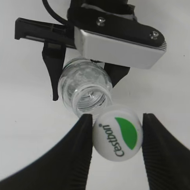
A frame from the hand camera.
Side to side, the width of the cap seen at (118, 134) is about 28 millimetres.
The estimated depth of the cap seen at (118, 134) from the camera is 104 millimetres.
